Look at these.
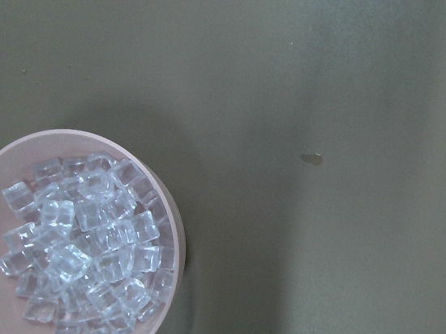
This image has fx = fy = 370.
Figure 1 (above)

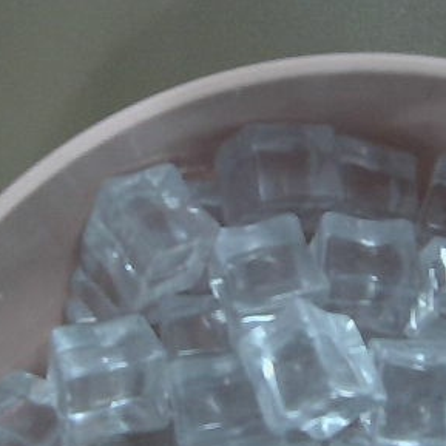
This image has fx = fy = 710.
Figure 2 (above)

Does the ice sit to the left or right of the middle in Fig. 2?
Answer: right
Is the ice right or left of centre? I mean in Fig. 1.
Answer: left
